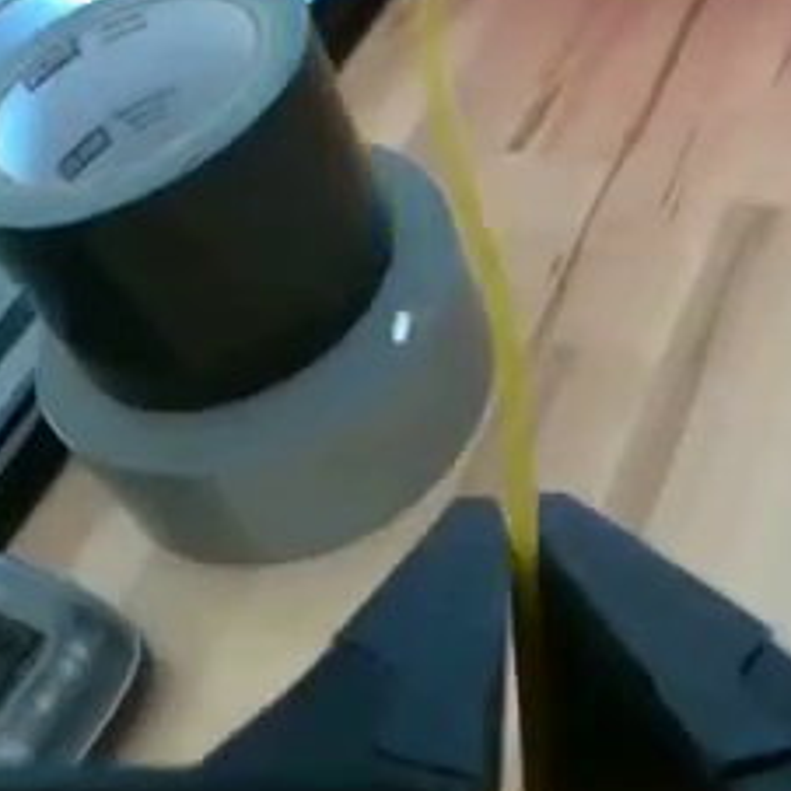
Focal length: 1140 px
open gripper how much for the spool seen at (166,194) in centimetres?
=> Close to 9.5 centimeters.
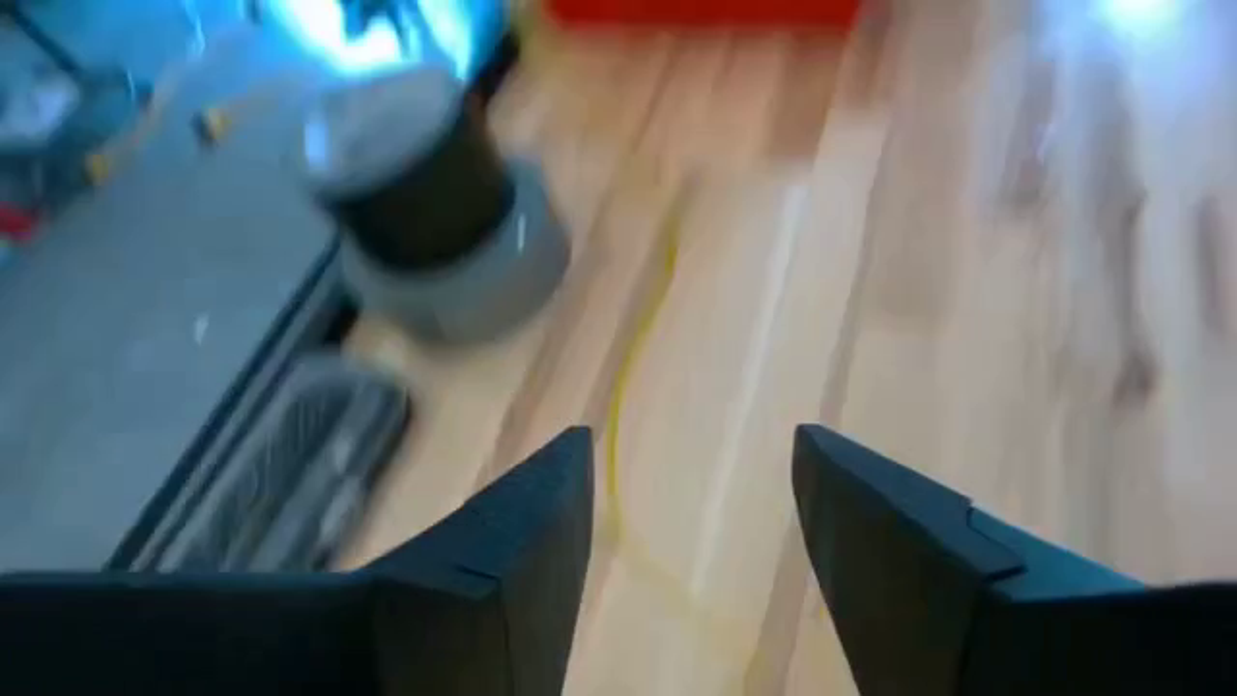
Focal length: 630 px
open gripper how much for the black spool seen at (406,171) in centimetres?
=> Close to 9.3 centimeters.
